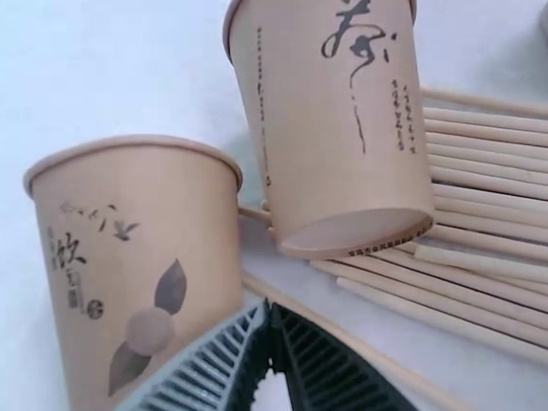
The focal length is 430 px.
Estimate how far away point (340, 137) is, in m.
0.118
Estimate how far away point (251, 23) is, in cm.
13.5
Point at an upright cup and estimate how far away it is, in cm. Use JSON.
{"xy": [133, 258], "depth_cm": 12.7}
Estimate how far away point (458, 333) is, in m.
0.150
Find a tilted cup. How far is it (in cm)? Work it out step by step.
Position in the image: (334, 125)
Edge pixels: (251, 132), (422, 117)
Size in pixels = √((422 − 251)² + (132 − 117)²) = 172 px
Physical size ≈ 5.2 cm
Distance from the camera = focal length × physical size / size in pixels = 430 × 5.2 / 172 = 13.0 cm
